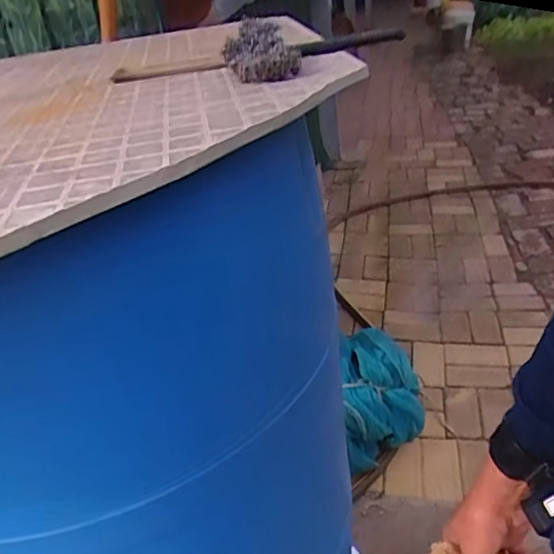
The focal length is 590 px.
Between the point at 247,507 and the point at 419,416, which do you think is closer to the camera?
the point at 247,507

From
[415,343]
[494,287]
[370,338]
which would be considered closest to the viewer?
[370,338]

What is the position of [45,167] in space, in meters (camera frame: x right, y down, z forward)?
(-0.159, -0.075, 0.406)

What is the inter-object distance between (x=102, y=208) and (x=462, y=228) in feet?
7.525

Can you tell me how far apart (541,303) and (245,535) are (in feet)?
5.198

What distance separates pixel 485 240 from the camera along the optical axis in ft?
7.827

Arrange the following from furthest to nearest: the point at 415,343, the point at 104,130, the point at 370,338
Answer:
the point at 415,343, the point at 370,338, the point at 104,130

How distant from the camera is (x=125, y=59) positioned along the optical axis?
83.4 cm

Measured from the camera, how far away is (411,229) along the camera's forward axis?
249.6cm

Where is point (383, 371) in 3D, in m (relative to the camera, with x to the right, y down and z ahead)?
(0.278, 0.246, 1.547)

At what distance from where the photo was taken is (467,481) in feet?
4.778

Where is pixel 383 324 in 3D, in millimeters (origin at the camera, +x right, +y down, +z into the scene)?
(356, 160, 1986)

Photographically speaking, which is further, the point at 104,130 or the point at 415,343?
the point at 415,343

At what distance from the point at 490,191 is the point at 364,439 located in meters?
1.655

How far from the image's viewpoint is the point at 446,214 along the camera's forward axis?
8.346 feet

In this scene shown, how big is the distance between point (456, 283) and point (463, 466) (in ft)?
2.702

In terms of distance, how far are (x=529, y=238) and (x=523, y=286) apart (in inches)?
12.87

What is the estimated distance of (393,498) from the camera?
1439 mm

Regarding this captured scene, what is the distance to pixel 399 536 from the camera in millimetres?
1359

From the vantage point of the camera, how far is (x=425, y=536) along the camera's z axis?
1.353 metres

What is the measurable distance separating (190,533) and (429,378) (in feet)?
3.857

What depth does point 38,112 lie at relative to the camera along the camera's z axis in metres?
0.560

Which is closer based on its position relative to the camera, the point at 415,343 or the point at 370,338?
the point at 370,338
